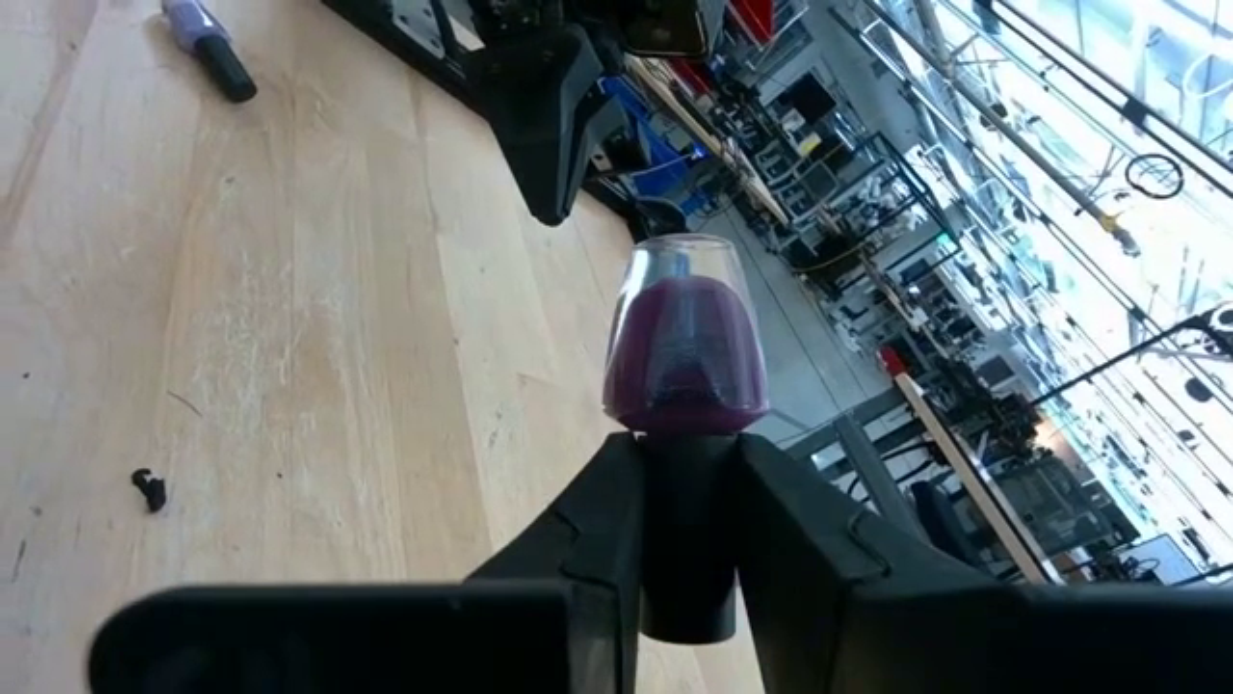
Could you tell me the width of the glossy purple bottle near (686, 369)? 0.022 metres
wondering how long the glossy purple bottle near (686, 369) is 0.032 metres
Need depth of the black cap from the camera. 0.320 metres
